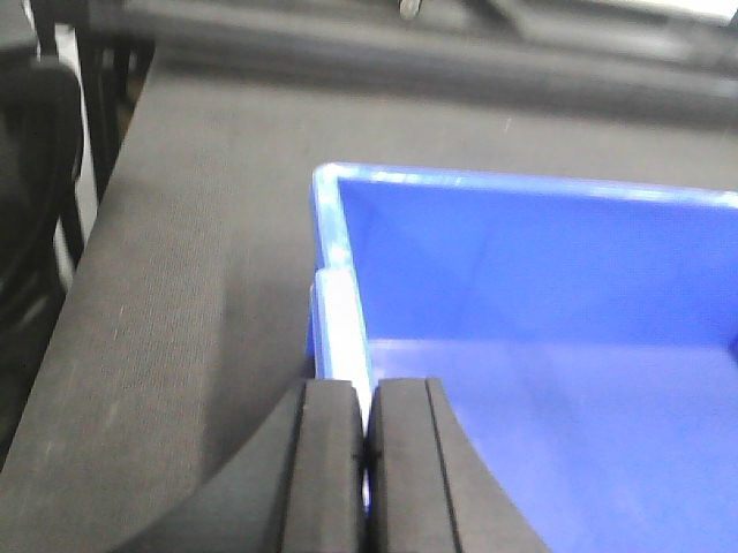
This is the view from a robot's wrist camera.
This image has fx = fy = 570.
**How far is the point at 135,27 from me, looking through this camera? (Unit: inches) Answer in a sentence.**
Measured from the camera, the point at 135,27 is 33.4 inches away.

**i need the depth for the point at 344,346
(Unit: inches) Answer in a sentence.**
In this image, the depth of the point at 344,346 is roughly 10.3 inches.

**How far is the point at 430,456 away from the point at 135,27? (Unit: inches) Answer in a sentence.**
The distance of the point at 430,456 from the point at 135,27 is about 35.7 inches.

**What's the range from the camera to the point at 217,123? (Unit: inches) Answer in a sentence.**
Seen from the camera, the point at 217,123 lies at a depth of 31.2 inches.

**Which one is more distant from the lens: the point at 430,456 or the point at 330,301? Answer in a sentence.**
Given the point at 430,456 and the point at 330,301, the farther one from the lens is the point at 330,301.

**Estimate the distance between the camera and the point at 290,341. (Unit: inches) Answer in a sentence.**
The point at 290,341 appears at a camera distance of 19.6 inches.

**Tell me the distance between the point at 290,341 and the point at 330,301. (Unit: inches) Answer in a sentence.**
The real-world distance between the point at 290,341 and the point at 330,301 is approximately 8.6 inches.

